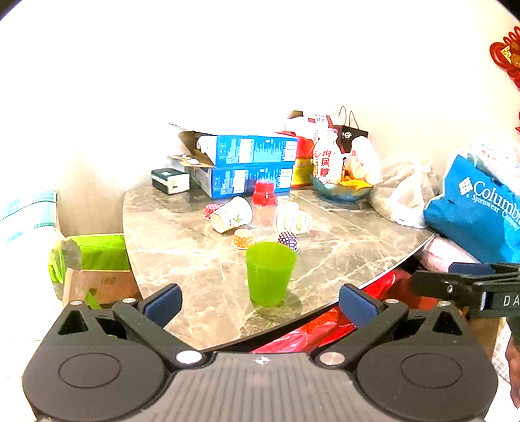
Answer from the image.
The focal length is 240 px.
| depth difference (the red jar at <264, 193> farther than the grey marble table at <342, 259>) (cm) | 22 |
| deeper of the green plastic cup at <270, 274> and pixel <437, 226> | pixel <437, 226> |
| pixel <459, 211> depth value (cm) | 53 |
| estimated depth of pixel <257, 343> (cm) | 31 |
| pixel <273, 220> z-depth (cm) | 62 |
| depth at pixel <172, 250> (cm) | 46 |
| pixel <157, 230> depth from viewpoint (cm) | 53 |
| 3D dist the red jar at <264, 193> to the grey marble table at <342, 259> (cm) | 31 |
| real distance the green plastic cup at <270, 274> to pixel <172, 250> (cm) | 24 |
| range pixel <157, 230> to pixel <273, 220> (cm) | 29 |
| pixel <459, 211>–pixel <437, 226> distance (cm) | 10 |
